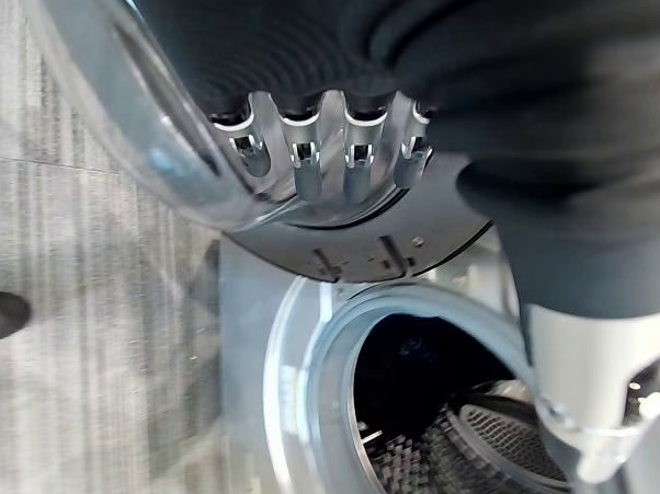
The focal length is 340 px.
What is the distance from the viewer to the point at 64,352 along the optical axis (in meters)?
0.482

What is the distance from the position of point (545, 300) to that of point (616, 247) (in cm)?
1.8

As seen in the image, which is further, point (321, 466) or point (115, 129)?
point (321, 466)

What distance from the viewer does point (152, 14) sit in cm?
7.1

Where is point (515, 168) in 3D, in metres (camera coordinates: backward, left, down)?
(-0.061, -0.033, -0.014)

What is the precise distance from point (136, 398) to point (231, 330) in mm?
172

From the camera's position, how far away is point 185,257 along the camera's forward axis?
1.933 feet

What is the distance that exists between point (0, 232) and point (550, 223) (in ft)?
1.977

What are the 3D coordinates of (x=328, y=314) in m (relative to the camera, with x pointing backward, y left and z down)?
(-0.440, 0.002, 0.089)

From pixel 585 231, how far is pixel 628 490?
27.8cm

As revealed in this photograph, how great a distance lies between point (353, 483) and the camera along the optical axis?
423 millimetres

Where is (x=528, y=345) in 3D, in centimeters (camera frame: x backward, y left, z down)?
(-8.3, -5.0, 2.5)

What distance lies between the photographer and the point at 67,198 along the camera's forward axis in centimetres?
49.4

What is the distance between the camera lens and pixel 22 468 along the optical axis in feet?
1.457

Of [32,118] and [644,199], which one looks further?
[32,118]

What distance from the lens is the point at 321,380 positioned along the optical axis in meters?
0.458

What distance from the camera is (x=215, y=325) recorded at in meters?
0.613

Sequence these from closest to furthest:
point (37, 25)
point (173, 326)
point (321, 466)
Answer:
point (37, 25)
point (321, 466)
point (173, 326)

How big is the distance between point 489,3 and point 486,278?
0.280m

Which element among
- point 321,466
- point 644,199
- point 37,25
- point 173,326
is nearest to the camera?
point 644,199

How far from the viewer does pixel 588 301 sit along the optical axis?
0.215ft

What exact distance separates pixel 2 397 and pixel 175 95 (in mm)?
521

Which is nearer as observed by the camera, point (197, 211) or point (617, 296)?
point (617, 296)
